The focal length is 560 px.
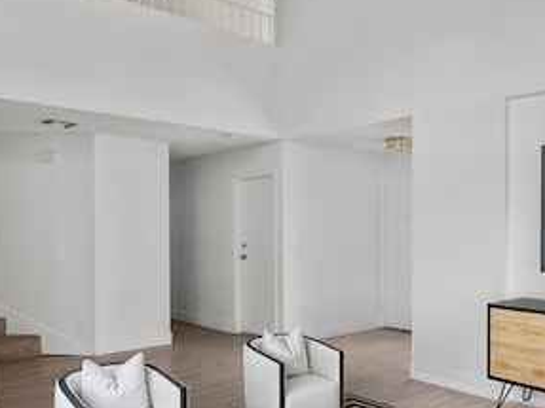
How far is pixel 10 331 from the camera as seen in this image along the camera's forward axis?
653 cm

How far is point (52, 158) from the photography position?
21.3 feet

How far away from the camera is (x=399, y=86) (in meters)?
5.18

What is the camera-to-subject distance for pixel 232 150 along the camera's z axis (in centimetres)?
734

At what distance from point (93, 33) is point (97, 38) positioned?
5 cm

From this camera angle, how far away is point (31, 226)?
6553 millimetres

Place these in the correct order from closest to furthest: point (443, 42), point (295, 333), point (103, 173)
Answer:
point (295, 333), point (443, 42), point (103, 173)

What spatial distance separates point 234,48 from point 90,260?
2.73 metres

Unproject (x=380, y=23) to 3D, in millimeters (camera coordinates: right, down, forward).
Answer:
(1060, -1712, 5371)

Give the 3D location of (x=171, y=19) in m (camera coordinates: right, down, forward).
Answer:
(-0.92, -1.75, 5.71)

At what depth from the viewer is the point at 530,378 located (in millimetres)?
3702

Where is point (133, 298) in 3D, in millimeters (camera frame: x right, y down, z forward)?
(-1500, 1077, 6474)

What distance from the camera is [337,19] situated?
588 centimetres

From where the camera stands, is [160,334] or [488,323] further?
[160,334]

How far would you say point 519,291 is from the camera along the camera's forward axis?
4271 mm

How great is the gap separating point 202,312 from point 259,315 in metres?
1.15

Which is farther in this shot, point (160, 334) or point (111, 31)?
point (160, 334)

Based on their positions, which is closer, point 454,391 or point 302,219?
point 454,391

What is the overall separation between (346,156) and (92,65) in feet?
10.4

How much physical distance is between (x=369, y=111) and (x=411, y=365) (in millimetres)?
2494

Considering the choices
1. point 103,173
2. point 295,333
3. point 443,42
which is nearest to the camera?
point 295,333

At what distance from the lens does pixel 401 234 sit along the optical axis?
7.15 meters

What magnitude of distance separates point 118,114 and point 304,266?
268 cm
